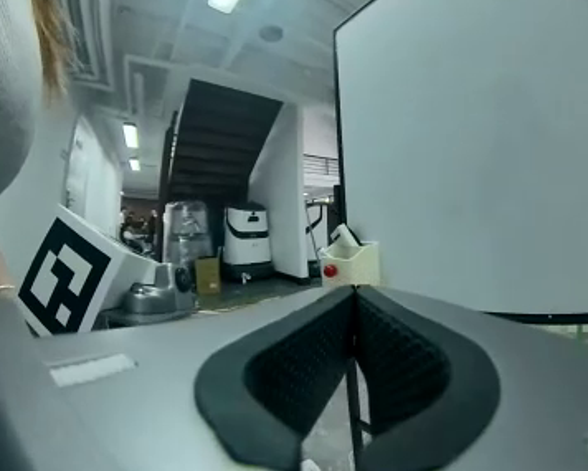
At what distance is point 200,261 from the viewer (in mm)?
2543

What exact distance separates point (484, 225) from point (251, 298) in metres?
2.248

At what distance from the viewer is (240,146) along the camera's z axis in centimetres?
326.3

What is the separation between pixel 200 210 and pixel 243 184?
0.972m

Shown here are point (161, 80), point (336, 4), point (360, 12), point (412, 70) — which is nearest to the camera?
point (412, 70)

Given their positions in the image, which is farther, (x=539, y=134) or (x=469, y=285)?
(x=469, y=285)

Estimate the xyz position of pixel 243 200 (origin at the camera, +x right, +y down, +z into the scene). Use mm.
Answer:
(-752, -494, 3768)

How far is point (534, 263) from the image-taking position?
28.2cm

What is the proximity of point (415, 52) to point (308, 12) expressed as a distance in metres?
1.757

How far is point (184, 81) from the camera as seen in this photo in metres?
2.399

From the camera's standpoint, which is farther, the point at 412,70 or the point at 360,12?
the point at 360,12

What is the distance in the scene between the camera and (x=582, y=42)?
133 mm

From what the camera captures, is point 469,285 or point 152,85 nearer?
point 469,285

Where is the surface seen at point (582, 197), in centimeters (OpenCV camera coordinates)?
(39.9, -2.5, 20.4)

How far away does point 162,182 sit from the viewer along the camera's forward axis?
3566mm

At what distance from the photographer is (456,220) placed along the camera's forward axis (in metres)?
0.390

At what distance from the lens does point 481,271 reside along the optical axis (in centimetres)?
36.3

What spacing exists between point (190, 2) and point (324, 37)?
1.181 meters

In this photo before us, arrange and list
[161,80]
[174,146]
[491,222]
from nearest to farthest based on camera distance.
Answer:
[491,222] → [161,80] → [174,146]

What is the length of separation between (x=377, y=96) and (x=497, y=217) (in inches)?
15.49

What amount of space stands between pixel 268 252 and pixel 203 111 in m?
1.865

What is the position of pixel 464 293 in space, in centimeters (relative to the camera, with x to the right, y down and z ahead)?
(30.1, 12.3, 39.5)

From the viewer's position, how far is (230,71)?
218.3cm
